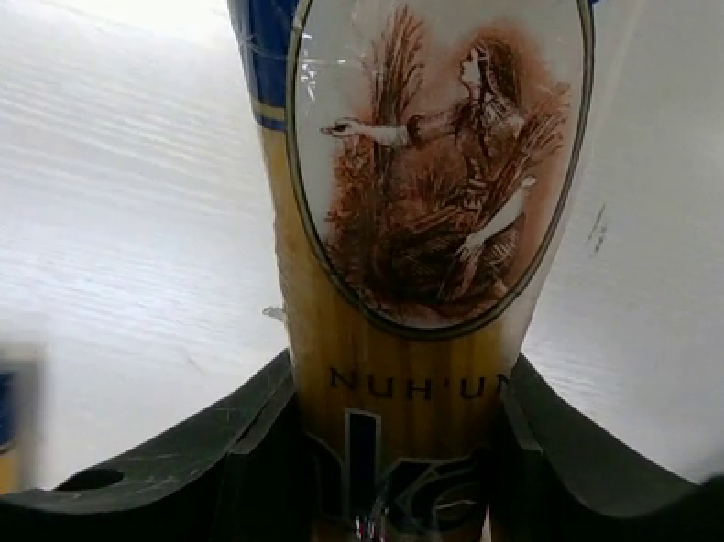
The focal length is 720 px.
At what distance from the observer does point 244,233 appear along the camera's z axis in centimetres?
26.4

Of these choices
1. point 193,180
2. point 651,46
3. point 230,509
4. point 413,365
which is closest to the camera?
point 230,509

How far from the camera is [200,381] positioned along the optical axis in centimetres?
28.6

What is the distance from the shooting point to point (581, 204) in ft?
0.82

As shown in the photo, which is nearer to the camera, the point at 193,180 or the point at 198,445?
the point at 198,445

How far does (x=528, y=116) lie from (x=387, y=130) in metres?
0.02

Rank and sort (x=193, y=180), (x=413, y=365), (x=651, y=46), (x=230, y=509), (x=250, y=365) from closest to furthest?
(x=230, y=509), (x=413, y=365), (x=651, y=46), (x=193, y=180), (x=250, y=365)

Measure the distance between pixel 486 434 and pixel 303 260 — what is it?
40 millimetres

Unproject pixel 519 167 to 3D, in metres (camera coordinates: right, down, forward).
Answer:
(0.020, -0.013, 0.089)

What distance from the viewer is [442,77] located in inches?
3.24

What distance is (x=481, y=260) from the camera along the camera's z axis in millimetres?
94

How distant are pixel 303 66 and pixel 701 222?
20.9cm

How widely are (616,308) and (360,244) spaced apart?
0.640 ft

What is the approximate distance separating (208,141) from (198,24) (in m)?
0.04

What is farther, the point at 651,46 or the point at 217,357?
the point at 217,357

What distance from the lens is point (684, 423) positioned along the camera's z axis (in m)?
0.28

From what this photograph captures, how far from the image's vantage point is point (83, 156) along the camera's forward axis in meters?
0.26

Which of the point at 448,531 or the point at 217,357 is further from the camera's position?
the point at 217,357

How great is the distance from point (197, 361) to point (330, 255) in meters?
0.20

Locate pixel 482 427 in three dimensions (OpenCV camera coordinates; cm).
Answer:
(1.9, 2.4, 11.0)

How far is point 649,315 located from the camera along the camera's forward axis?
263mm

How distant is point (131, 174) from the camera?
26.0 cm

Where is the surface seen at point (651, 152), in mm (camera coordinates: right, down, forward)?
(101, -41, 242)
